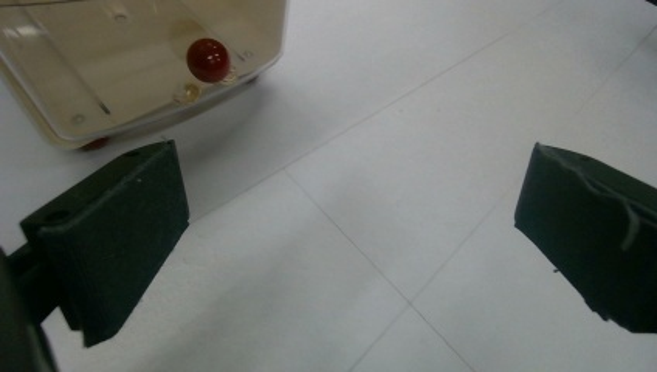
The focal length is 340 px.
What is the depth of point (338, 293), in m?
0.15
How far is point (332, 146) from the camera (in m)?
0.20
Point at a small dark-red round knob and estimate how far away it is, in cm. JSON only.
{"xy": [208, 58], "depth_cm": 13.4}
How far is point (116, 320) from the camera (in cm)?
6.3
